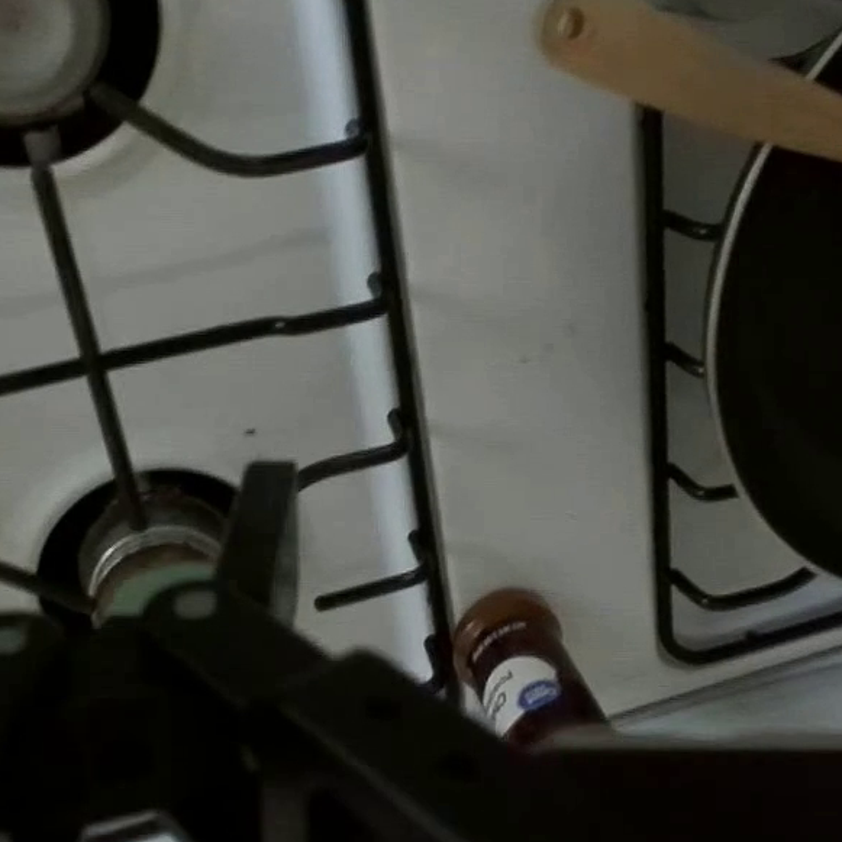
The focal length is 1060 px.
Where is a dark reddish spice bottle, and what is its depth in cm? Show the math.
Location: (513, 660)
Edges: (477, 692), (564, 650)
Size in pixels = √((564 − 477)² + (692 − 650)²) = 97 px
Actual size ≈ 4.0 cm
Distance = focal length × actual size ÷ size in pixels = 1060 × 4.0 ÷ 97 = 43.7 cm
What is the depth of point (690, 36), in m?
0.284
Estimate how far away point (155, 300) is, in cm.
40.7
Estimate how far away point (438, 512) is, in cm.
44.6
